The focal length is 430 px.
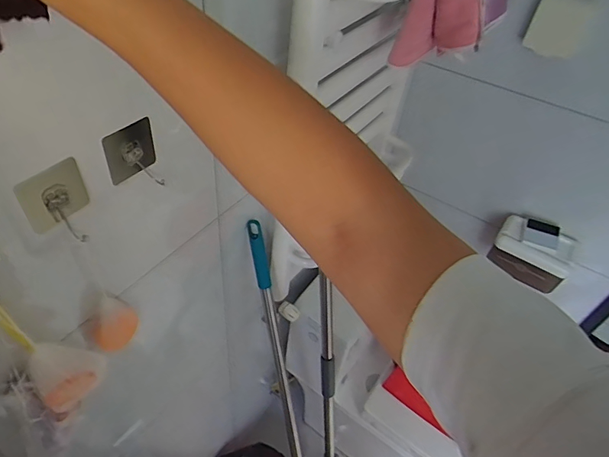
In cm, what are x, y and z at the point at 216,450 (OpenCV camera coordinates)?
(-28.8, 72.3, 139.7)

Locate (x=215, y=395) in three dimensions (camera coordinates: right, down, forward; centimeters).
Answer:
(-31.0, 57.5, 147.5)

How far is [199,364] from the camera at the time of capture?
1537mm

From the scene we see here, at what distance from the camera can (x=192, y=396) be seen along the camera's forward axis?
1427 mm

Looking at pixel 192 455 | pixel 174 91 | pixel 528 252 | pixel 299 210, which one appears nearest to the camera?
pixel 174 91

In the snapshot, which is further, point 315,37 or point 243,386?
point 243,386

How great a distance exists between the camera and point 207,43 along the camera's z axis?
0.26 m

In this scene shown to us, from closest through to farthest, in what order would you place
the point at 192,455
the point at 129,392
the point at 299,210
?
the point at 299,210, the point at 192,455, the point at 129,392

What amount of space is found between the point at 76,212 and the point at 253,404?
1246 millimetres

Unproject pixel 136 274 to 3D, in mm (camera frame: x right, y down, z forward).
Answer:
(-228, 62, 572)

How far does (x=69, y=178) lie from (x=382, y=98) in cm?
74.7

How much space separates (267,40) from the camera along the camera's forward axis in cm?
59.6

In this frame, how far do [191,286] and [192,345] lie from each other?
0.22 meters

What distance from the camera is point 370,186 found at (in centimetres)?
28.9

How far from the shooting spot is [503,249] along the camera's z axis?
1249 millimetres

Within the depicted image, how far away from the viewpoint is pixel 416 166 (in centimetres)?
175.6

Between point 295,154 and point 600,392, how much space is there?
20.8cm

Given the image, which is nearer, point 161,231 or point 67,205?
point 67,205

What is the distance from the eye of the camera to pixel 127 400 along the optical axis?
153.3 cm

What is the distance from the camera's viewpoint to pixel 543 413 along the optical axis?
241mm

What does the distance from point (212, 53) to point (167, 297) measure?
141.1cm

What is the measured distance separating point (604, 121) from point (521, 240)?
34.9 centimetres

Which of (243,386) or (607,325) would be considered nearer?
(243,386)
